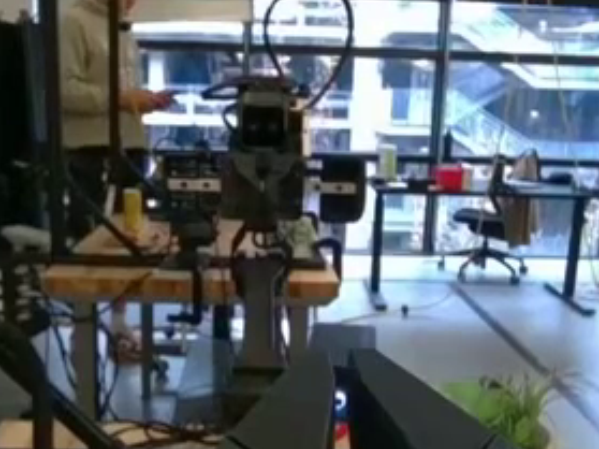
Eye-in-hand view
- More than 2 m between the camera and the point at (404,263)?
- yes
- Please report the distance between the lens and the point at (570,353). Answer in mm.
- Approximately 3218 mm.
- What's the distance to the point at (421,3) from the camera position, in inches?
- Somewhere near 163 in.
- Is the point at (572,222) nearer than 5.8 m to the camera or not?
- yes
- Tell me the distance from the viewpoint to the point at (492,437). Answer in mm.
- Close to 75 mm.
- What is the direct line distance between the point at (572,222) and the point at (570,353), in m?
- About 1.19 m.
